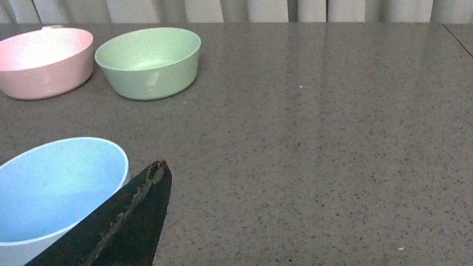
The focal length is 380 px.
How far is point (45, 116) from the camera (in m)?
0.402
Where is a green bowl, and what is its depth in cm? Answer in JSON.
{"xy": [127, 62], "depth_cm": 47.8}
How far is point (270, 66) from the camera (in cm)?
49.2
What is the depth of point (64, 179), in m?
0.240
